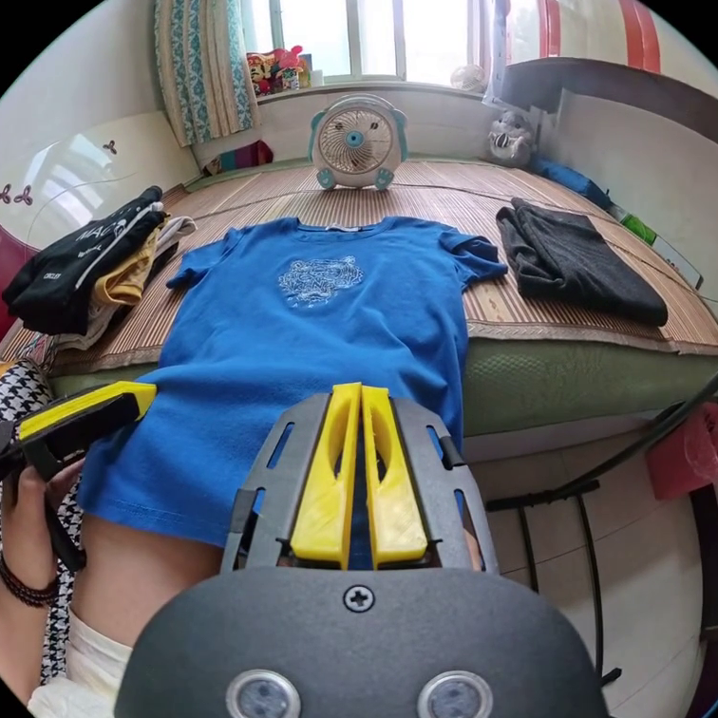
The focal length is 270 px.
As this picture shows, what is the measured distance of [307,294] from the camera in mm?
382

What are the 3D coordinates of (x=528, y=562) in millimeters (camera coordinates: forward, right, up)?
(455, 434, -502)

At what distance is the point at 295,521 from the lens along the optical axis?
61 millimetres

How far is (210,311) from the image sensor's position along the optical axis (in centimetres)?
36.5

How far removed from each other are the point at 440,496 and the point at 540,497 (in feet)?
2.481

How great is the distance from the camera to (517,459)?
2.136 feet

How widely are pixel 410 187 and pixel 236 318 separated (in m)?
0.696

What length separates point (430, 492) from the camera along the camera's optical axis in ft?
0.220

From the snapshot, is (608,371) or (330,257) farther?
(330,257)

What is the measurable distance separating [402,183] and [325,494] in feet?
3.097

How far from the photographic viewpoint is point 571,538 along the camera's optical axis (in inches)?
18.46

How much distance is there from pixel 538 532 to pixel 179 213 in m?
1.712

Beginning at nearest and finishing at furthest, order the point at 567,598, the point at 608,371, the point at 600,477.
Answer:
the point at 608,371 < the point at 567,598 < the point at 600,477

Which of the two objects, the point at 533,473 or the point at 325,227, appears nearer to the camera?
the point at 325,227

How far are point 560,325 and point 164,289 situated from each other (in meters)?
0.692

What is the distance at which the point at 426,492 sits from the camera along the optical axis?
0.067 metres

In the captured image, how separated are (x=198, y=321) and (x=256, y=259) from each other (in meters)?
0.164

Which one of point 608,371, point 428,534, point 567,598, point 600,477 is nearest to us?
point 428,534

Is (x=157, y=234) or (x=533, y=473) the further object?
(x=533, y=473)

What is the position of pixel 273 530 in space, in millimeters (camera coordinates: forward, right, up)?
(57, -23, -43)

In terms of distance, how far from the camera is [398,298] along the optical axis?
0.352 meters

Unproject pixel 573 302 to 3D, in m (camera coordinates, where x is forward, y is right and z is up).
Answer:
(0.321, 0.320, 0.097)

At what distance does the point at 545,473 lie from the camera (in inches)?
23.95
